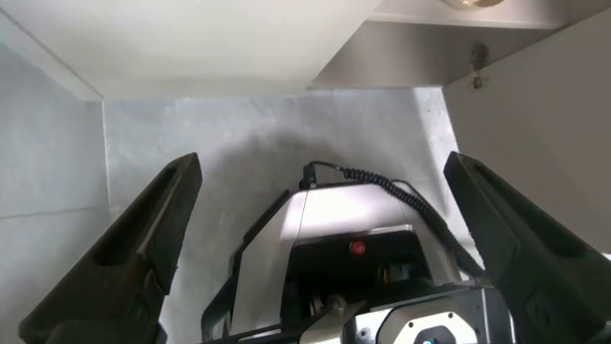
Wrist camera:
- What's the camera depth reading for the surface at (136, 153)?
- Around 75.4 cm.
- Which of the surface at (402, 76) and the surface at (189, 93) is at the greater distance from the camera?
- The surface at (402, 76).
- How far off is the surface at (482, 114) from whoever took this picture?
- Around 76.0 cm.
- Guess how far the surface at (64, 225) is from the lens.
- Around 51.8 cm.
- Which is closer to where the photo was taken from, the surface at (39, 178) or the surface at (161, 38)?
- The surface at (161, 38).
